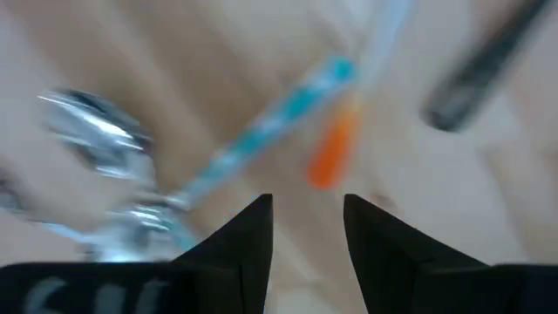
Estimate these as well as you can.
Prompt: Across and up/down, how far is the blue-handled spoon at <288, 122> from where the TCP is pointing, in centimeters?
Response: The move is 0.8cm to the left and 2.4cm up.

Prompt: Which way should you move, and how far in each direction, so you point directly at the orange handle at <330, 157>, in centimeters?
Response: The move is 1.4cm to the right and 0.6cm up.

Prompt: How far back from the lens is the orange handle at <330, 157>, in centimeters?
Response: Looks like 14.5cm.

Prompt: What's the distance from my viewpoint to the blue-handled spoon at <288, 122>, in centimeters?
Response: Somewhere near 13.7cm.

